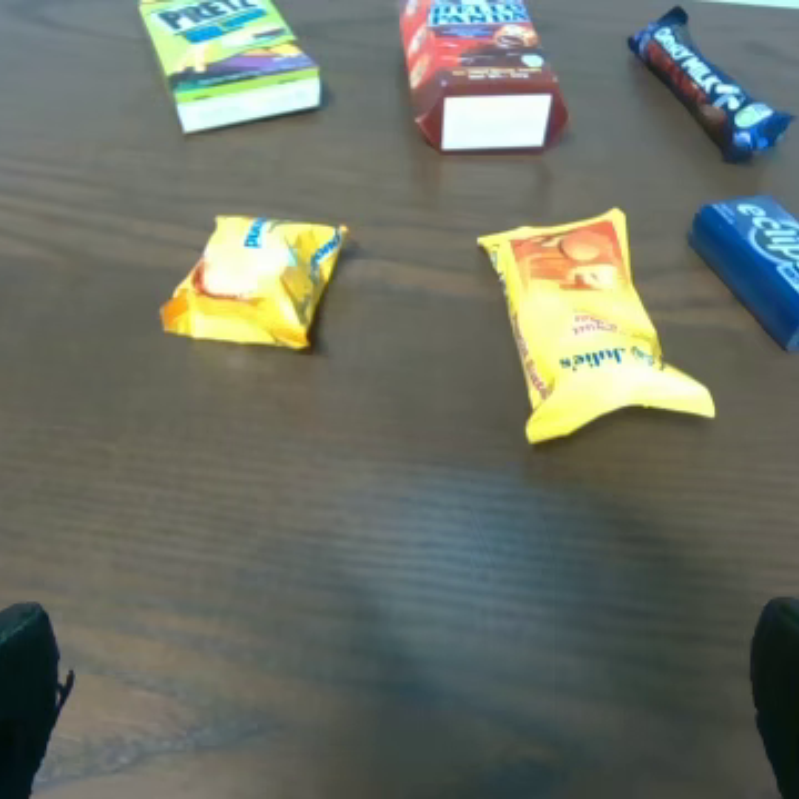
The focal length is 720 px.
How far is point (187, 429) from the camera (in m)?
0.27
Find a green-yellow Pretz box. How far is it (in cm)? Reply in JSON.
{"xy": [238, 69], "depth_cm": 38.1}
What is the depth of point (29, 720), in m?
0.09
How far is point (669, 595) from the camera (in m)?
0.23
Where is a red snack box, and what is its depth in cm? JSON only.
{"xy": [484, 96], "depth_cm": 35.9}
